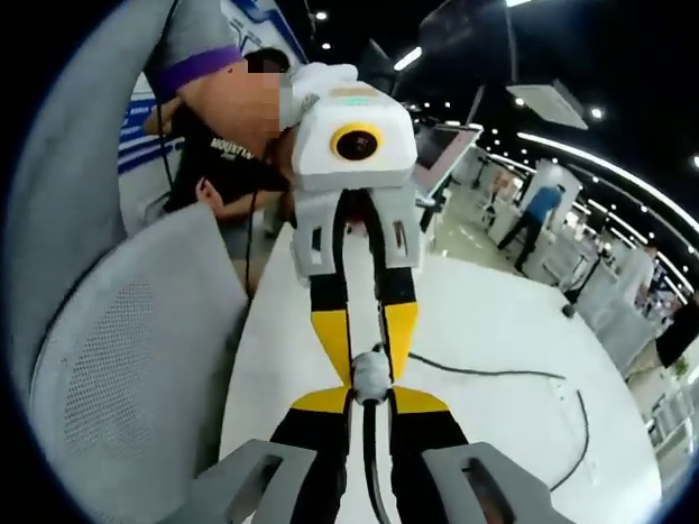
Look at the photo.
Which sits in front relative to the camera, pixel (x=310, y=153) or pixel (x=406, y=240)? Answer: pixel (x=310, y=153)
What's the straight distance from pixel (x=383, y=156) over to pixel (x=242, y=414), in meters? Just the number. Answer: 0.270
Let me check the distance from pixel (x=302, y=306) to pixel (x=406, y=240). Measure in meters. Just the number. Answer: 0.267
Straight-line distance, pixel (x=484, y=157) to pixel (x=310, y=153), in meters? Just the number. Answer: 6.110
What's the camera's distance to pixel (x=242, y=414), in meters? Just the number. Answer: 0.201
Please tell me the depth of pixel (x=521, y=121) as seen from the camera. Measure in meters. Just the number. Answer: 3.132
